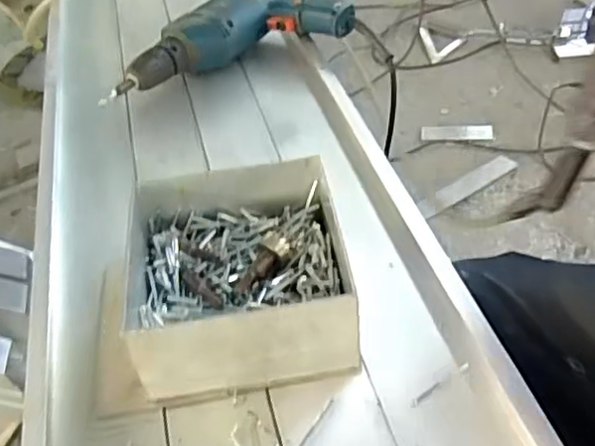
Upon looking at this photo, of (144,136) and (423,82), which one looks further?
(423,82)

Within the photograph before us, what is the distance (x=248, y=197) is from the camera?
525mm

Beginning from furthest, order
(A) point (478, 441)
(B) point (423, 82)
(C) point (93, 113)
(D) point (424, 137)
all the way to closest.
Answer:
(B) point (423, 82)
(D) point (424, 137)
(C) point (93, 113)
(A) point (478, 441)

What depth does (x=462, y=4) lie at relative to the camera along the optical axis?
79.94 inches

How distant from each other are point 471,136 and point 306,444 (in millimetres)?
1217

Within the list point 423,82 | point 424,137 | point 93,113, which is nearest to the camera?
point 93,113

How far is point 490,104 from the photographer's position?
1.62m

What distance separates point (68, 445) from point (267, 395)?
0.448 feet

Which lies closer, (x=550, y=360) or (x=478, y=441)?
(x=478, y=441)

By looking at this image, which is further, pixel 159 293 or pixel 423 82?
pixel 423 82

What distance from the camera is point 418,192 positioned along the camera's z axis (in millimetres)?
1376

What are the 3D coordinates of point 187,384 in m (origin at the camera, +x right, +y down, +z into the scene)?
(-0.075, 0.110, 0.442)

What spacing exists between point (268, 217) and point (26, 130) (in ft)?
4.13

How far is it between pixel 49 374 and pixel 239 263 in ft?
0.52

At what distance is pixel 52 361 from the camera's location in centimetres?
47.6

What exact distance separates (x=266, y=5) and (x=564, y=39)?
1.29 meters

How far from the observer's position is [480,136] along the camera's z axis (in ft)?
4.95

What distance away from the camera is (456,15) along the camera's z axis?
6.523 ft

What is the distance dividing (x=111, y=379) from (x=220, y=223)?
14.7 cm

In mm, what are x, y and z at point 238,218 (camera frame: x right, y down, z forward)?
(-48, -4, 535)

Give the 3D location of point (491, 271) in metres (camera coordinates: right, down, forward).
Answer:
(0.163, 0.041, 0.546)

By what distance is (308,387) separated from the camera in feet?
1.47

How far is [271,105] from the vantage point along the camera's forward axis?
2.367 ft
